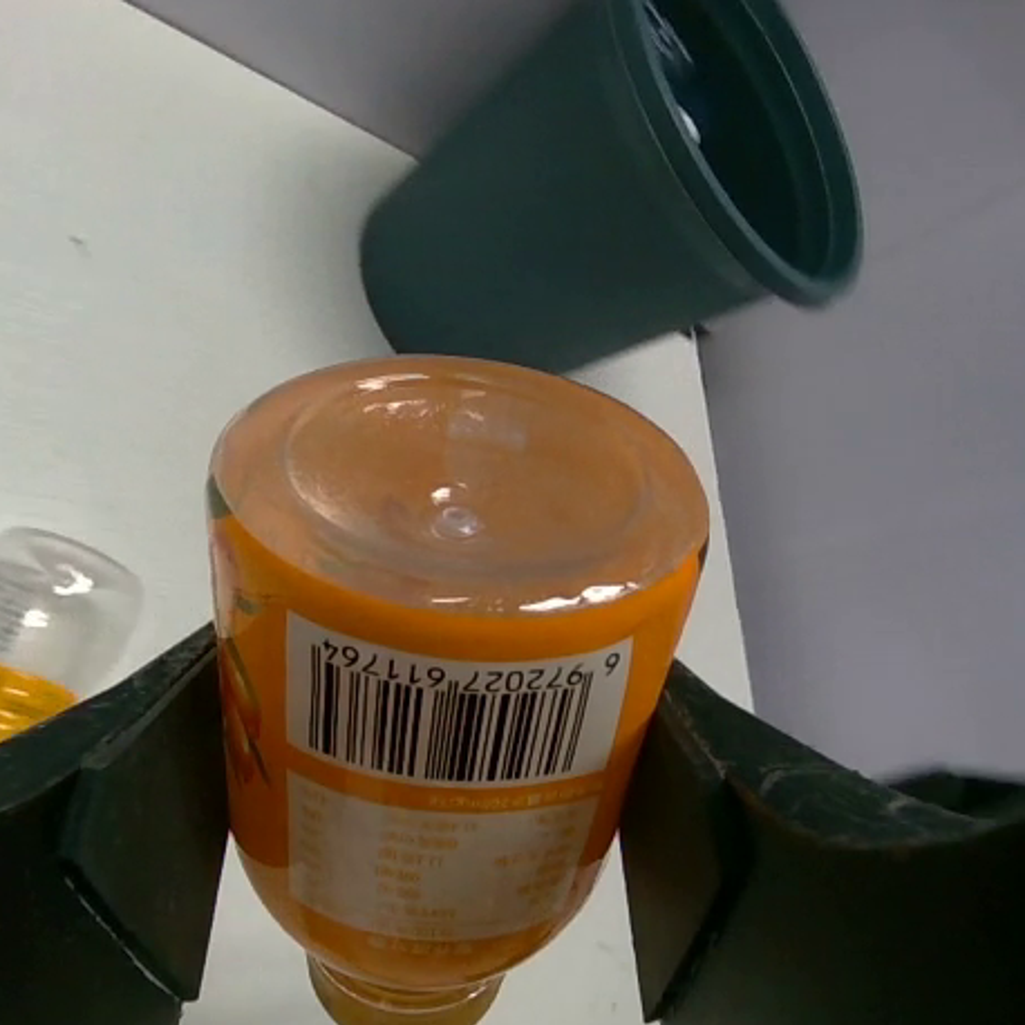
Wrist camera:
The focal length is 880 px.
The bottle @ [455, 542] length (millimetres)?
I make the bottle @ [455, 542] about 88mm.
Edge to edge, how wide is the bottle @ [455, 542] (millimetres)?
53mm, roughly.
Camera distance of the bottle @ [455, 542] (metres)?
0.095m.
